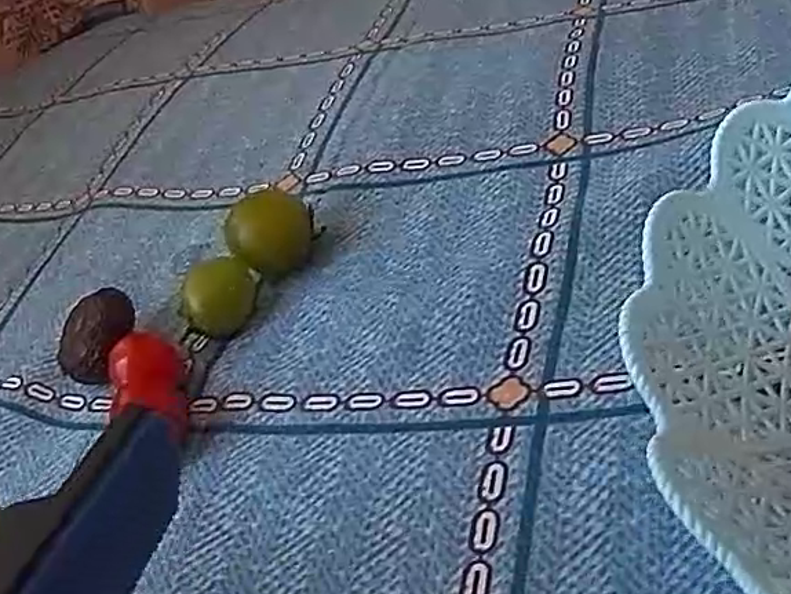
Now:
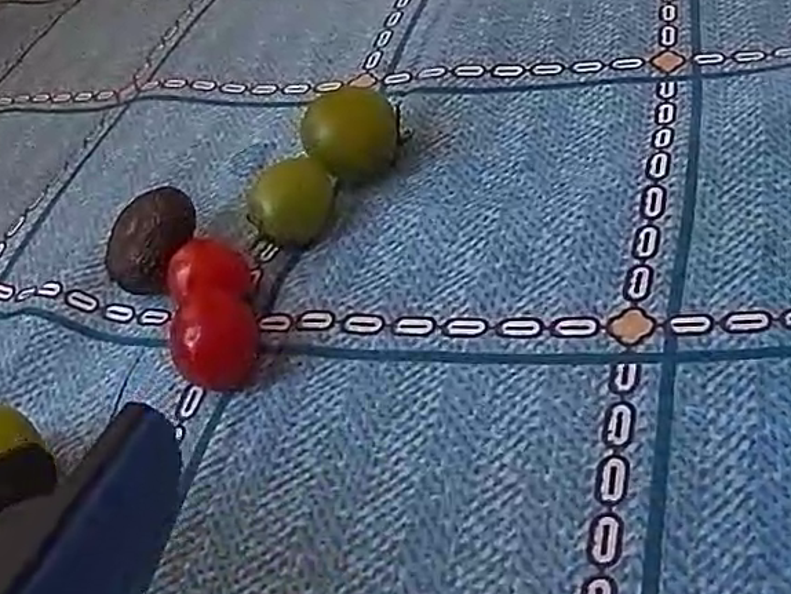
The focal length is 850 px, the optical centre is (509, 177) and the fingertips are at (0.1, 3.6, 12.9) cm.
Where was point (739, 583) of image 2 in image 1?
out of view
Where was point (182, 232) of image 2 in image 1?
[122, 327]
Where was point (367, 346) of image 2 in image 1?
[280, 422]
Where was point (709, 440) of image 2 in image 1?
[572, 492]
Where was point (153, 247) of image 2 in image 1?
[97, 341]
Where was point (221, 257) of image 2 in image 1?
[156, 349]
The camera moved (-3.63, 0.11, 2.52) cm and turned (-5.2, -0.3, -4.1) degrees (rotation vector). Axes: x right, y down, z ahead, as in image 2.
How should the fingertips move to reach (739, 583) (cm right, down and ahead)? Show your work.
Match in image 1: out of view, so can't triangulate
Depth by eye ≈ 16.7 cm
Right of the camera ≈ 5.1 cm
Down from the camera ≈ 8.9 cm
Offset = (right, down, depth) - fingertips = (5.1, 8.9, 16.7) - (0.1, 3.6, 12.9) = (5.0, 5.3, 3.8) cm
Between the fingers? no
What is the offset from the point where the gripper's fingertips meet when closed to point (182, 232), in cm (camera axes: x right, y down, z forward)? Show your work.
Match in image 1: (122, 327)
Lens distortion: too large to triangulate
Depth by eye ≈ 26.8 cm
Right of the camera ≈ -10.9 cm
Down from the camera ≈ 1.8 cm
Offset = (right, down, depth) - fingertips = (-10.9, 1.8, 26.8) - (0.1, 3.6, 12.9) = (-11.0, -1.8, 13.9) cm
Between the fingers? no
